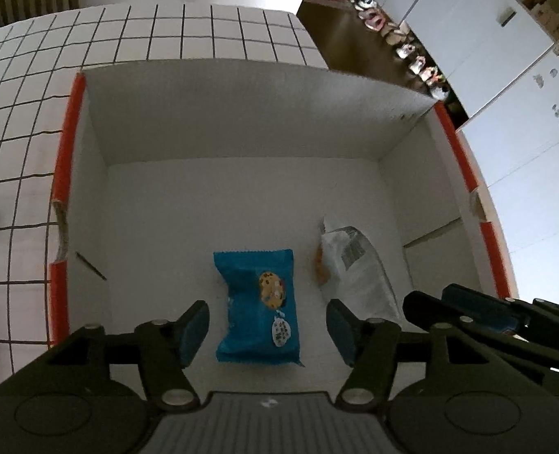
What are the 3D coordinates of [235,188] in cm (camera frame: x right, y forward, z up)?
(-3.6, 25.0, 3.2)

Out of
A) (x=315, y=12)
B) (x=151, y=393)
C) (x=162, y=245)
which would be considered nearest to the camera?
(x=151, y=393)

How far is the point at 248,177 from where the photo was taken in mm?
257

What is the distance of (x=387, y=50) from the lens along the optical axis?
181.1 cm

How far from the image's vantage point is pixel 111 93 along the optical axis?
155 millimetres

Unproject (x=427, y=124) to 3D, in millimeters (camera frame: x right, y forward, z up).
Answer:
(130, 237, 90)

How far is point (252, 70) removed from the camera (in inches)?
6.80

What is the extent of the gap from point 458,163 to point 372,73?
1716mm

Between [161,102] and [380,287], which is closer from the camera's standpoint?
[161,102]

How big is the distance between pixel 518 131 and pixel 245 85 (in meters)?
1.681

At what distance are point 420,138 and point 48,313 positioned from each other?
0.338 m

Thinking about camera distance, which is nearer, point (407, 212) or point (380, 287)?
point (380, 287)

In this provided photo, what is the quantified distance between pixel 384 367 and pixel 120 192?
8.71 inches

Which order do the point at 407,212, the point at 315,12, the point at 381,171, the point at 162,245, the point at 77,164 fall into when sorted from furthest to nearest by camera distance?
1. the point at 315,12
2. the point at 381,171
3. the point at 407,212
4. the point at 162,245
5. the point at 77,164

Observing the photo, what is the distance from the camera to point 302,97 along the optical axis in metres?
0.206

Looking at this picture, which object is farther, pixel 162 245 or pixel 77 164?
pixel 162 245

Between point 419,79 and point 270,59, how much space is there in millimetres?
1953

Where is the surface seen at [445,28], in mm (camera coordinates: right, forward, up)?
(1079, 1456, 1278)

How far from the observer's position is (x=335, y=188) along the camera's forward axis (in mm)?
282

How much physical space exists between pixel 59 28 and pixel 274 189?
14.04 inches

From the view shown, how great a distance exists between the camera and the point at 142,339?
0.083 meters

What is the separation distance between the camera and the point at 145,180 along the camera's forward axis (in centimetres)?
22.8

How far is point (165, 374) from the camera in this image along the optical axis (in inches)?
2.62
